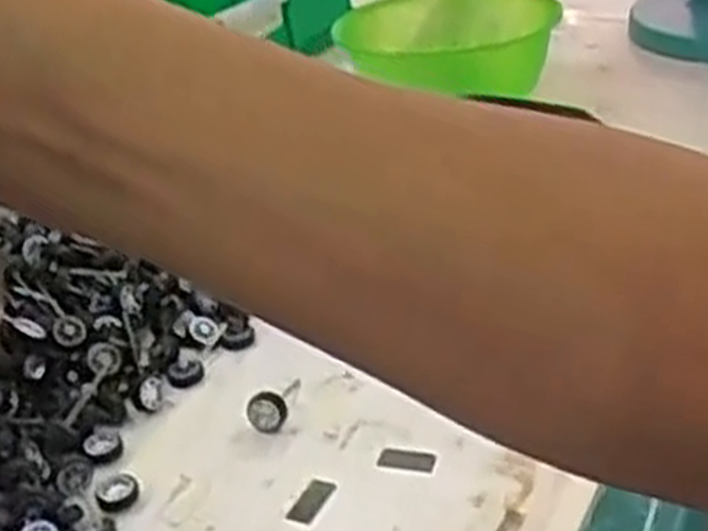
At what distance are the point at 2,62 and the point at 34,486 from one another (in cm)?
33.8

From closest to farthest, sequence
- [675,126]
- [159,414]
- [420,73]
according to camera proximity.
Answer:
[159,414] < [420,73] < [675,126]

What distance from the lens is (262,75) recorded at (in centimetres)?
26.0

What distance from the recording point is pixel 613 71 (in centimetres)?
103.1

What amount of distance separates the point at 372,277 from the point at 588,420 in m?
0.060

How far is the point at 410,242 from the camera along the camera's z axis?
25.5cm

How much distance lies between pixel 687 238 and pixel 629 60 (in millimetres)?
831

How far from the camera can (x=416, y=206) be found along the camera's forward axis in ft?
0.838

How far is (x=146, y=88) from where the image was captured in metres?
0.250

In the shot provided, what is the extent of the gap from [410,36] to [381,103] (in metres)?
0.797

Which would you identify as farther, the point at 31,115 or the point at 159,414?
the point at 159,414

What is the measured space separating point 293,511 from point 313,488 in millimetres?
14

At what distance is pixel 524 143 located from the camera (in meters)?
0.264

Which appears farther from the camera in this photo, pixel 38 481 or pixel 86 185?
pixel 38 481

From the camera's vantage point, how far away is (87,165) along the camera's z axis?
25.2 cm

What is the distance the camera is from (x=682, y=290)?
248 mm

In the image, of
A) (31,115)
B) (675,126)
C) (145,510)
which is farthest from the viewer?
(675,126)

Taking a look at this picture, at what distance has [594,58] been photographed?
105.3 cm

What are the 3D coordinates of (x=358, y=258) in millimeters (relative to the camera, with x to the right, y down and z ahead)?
(1, -2, 256)

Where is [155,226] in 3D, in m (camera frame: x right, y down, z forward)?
(-0.044, -0.009, 0.257)

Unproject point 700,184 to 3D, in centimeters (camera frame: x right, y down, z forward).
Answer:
(8.3, -1.9, 26.5)

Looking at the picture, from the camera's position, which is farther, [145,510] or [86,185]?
[145,510]

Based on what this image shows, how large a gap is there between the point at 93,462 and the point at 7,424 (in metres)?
0.044
